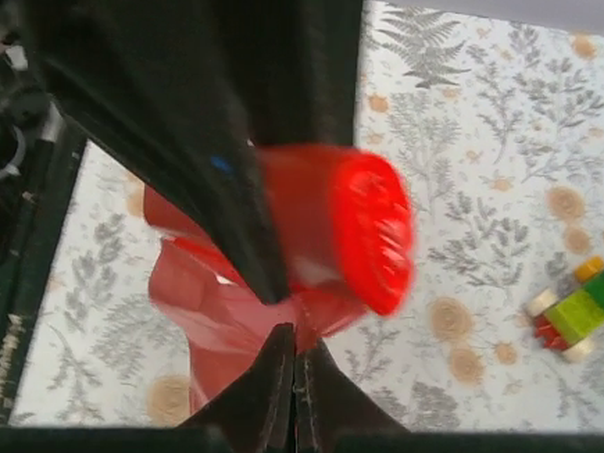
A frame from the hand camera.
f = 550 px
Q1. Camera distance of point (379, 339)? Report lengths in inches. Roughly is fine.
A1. Point (379, 339) sits 18 in from the camera.

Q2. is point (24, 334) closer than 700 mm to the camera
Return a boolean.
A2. True

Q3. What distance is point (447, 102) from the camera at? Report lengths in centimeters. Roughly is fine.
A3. The estimated depth of point (447, 102) from the camera is 58 cm.

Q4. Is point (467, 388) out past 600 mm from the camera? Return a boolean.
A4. False

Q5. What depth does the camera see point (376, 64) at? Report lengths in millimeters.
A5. The camera sees point (376, 64) at a depth of 593 mm.

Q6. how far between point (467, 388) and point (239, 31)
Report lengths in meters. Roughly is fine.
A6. The estimated distance from point (239, 31) to point (467, 388) is 0.40 m.

